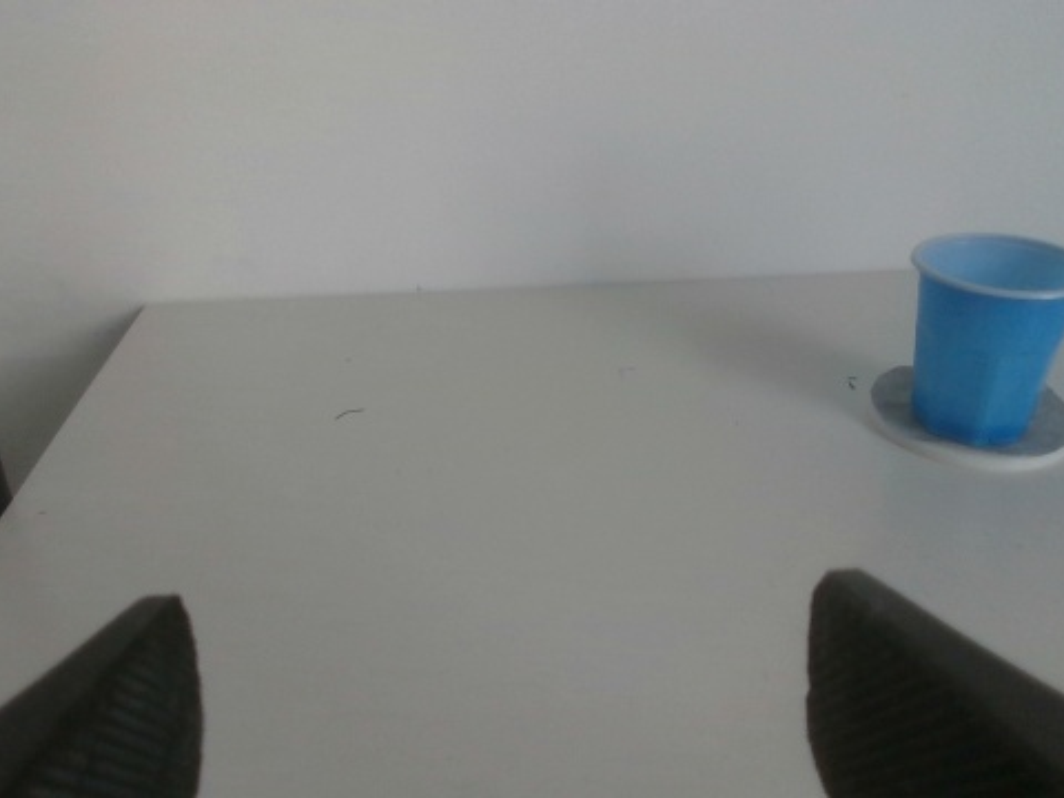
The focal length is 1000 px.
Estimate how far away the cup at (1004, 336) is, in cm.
45.2
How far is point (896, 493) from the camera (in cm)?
44.0
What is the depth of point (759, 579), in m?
0.39
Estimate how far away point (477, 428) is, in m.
0.50
